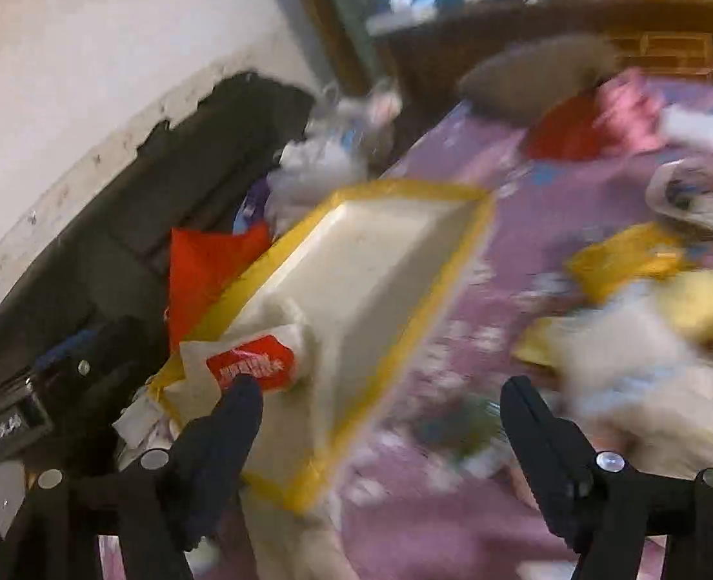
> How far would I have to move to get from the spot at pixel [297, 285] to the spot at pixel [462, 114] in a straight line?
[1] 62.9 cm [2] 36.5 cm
2
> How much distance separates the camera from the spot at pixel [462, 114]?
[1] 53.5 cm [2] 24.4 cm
1
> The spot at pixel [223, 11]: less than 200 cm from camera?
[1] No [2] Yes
2
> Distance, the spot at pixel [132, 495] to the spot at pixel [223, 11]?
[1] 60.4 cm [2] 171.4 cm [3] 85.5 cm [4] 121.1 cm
2
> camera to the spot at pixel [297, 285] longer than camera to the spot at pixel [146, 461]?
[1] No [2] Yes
2
